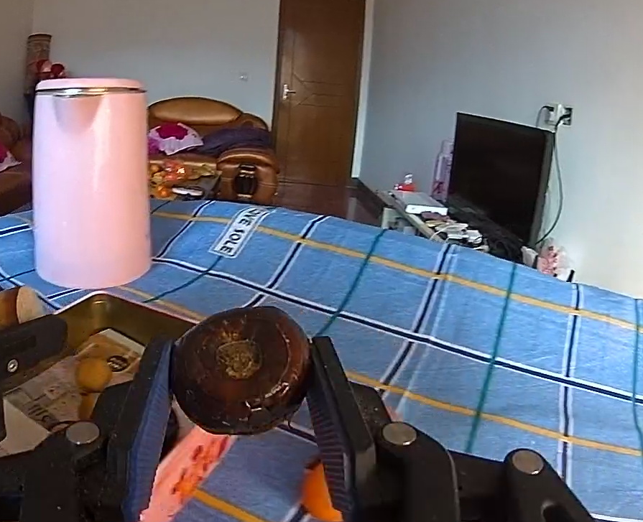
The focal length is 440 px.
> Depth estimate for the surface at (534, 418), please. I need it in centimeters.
30.5 centimeters
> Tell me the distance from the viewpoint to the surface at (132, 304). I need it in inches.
12.4 inches
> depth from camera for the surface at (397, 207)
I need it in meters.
2.262 meters
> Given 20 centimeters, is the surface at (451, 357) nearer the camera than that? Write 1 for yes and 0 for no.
0
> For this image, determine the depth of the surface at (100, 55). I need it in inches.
141.9 inches
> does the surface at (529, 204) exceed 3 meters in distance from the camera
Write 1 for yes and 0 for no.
0
